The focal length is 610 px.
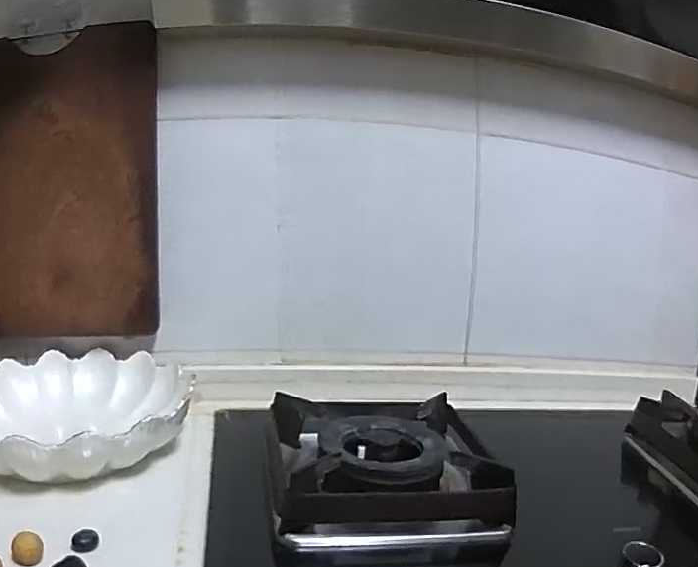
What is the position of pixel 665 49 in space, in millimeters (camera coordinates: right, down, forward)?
(415, -321, 674)

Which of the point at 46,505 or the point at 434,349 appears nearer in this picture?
the point at 46,505

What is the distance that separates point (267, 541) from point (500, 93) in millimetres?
617

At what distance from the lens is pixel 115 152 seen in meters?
0.67

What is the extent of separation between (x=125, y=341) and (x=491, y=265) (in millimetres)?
484

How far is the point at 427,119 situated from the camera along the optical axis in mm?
755

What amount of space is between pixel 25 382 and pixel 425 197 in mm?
545

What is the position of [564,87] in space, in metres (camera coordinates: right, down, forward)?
(0.301, -0.279, 0.779)

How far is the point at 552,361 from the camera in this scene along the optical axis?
0.85 meters

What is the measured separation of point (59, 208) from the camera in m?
0.67

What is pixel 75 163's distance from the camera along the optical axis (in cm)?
66.1

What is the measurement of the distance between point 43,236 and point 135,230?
0.373 ft

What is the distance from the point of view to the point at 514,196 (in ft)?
2.60

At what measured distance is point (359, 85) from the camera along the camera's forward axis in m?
0.73

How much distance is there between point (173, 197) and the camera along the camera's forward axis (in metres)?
0.72

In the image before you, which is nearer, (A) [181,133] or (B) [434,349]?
(A) [181,133]

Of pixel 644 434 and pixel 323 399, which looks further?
pixel 323 399

